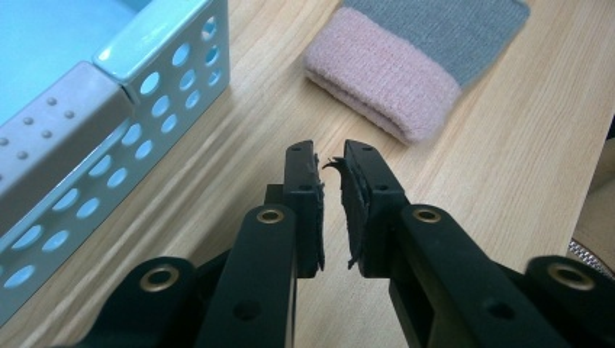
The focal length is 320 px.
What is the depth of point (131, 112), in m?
0.08
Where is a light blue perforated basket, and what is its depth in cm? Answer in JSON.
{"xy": [90, 128], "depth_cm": 7.1}
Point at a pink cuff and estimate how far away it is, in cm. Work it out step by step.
Position in the image: (366, 64)
Opposite edges: (320, 35), (444, 118)
Apparent span = √((444 - 320)² + (118 - 35)²) = 149 px
True span ≈ 7.9 cm
Depth = focal length · true span / apparent span = 320 · 7.9 / 149 = 17.0 cm
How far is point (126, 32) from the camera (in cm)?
7.5
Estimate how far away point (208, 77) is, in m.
0.14
